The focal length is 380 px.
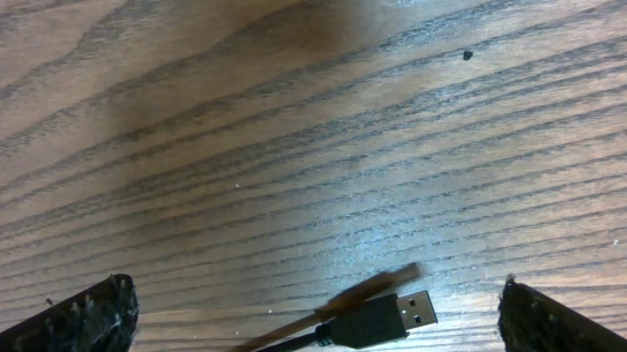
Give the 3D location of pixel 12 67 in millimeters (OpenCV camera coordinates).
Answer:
(-97, -35, 122)

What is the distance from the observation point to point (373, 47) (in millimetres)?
113

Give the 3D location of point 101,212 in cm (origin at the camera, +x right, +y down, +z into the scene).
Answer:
(-8.0, 1.4, 14.3)

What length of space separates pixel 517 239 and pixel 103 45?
0.157m

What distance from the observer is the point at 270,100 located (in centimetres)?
12.2

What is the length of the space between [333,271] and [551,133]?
0.301ft

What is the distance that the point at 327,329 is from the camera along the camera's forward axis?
0.499 feet

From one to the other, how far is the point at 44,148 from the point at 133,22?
5.7 cm

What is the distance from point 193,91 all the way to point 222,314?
94mm

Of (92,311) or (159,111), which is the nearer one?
(92,311)

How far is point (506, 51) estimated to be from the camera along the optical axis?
111mm

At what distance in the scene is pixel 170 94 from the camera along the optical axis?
123mm

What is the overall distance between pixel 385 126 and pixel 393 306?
6.8 centimetres

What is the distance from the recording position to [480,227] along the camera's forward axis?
136 millimetres

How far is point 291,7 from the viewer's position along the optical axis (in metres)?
0.110

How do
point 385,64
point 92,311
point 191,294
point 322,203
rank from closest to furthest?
point 92,311 < point 385,64 < point 322,203 < point 191,294

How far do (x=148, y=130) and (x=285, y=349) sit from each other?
106mm

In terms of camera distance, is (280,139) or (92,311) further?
(280,139)

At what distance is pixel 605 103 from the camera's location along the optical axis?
0.115m

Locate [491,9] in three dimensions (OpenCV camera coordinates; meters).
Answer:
(0.052, -0.049, 0.106)

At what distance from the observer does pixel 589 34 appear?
10.8 centimetres

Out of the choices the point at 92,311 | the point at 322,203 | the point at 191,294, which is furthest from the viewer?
the point at 191,294
